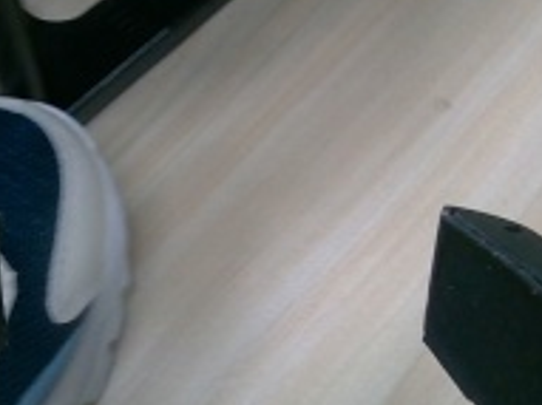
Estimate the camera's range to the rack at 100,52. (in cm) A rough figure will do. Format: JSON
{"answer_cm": 21}
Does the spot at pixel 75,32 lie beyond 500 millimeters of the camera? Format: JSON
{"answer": false}
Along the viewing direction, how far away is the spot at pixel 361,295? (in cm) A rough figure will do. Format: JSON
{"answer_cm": 20}
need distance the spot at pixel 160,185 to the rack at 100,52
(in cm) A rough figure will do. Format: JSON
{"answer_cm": 5}
